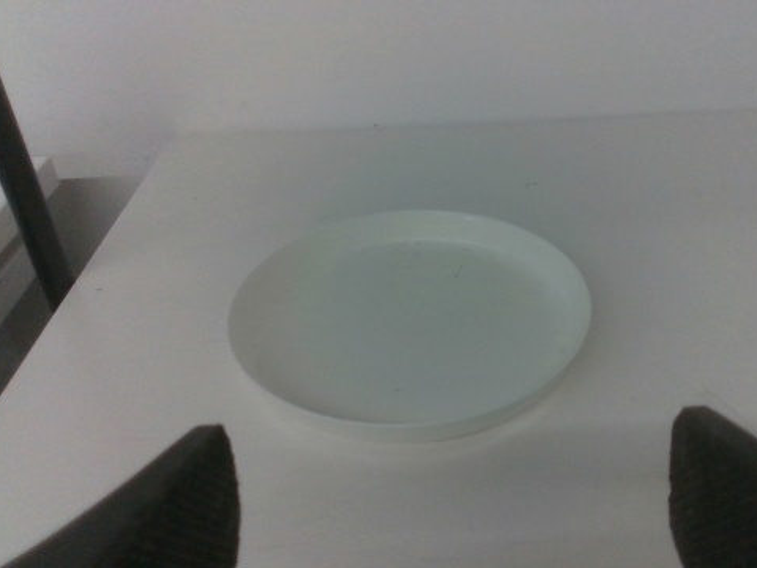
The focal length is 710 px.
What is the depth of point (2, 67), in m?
0.591
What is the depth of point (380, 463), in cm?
30.8
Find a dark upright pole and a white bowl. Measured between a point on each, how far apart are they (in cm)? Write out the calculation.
Dark upright pole: pixel (3, 150), depth ≈ 37.8 cm
White bowl: pixel (410, 321), depth ≈ 38.8 cm
Offset across the image ≈ 23.2 cm
Depth offset = 38.8 − 37.8 = 1.0 cm
Straight-line distance = √(offset across the image² + depth offset²) = √(23.2² + 1.0²) = 23.2 cm
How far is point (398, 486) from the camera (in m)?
0.297
